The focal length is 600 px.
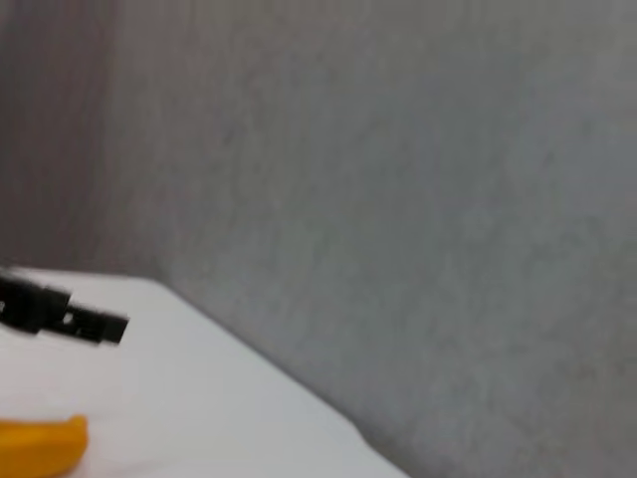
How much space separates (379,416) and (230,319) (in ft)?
0.916

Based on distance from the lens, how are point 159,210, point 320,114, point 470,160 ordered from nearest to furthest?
1. point 470,160
2. point 320,114
3. point 159,210

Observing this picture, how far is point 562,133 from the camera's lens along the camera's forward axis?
23.74 inches

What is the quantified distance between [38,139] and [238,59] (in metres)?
0.623

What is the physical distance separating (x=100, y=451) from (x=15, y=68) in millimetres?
1244

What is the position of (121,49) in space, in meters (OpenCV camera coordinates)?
(-0.380, -0.357, 1.137)

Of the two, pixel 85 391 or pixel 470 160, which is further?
pixel 470 160

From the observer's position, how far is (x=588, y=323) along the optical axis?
1.870 ft

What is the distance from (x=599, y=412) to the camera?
55.6 centimetres

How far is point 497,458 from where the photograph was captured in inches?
23.93

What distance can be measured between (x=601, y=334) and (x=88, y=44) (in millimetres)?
1093

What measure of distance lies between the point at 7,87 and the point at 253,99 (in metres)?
0.853

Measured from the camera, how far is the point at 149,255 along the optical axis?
1.017 m

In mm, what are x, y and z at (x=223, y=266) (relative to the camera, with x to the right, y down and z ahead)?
(-151, 39, 896)

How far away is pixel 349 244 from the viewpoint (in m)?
0.750

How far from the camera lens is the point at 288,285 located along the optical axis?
80.8cm

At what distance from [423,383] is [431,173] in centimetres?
23.6

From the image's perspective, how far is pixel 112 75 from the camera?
1149 millimetres

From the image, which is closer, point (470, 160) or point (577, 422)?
point (577, 422)

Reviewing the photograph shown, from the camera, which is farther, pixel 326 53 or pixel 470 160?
pixel 326 53

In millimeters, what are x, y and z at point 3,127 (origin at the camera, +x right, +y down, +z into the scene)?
(-754, -264, 1427)

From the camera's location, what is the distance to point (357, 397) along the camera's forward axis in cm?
71.8

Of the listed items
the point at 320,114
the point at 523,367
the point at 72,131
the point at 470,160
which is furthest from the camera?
the point at 72,131
